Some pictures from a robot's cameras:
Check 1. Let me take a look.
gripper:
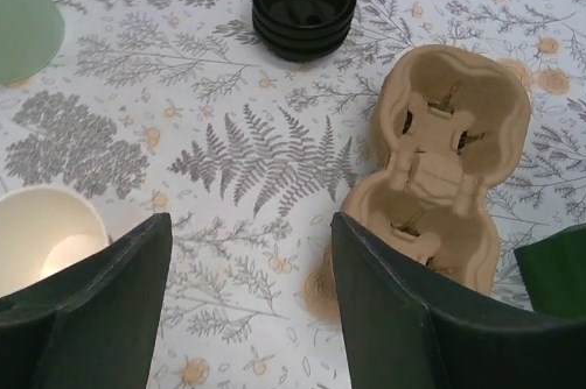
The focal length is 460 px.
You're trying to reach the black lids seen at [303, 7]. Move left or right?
Right

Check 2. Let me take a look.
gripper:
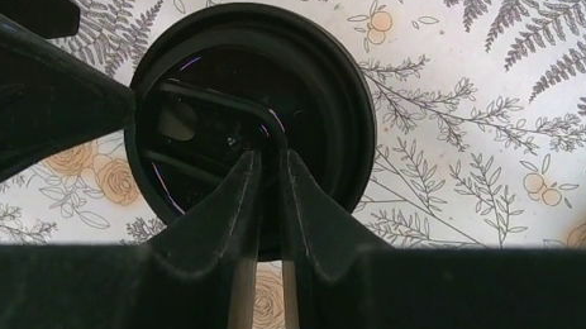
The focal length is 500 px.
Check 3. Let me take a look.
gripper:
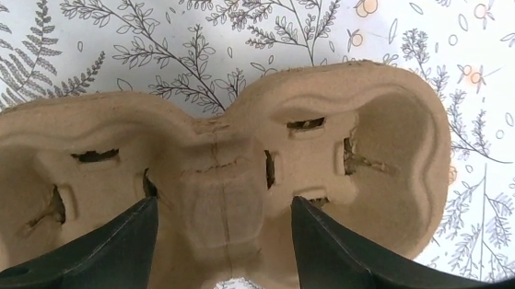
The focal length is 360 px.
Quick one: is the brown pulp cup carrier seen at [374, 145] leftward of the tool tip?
No

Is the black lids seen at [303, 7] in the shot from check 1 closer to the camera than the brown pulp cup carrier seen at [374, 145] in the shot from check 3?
No

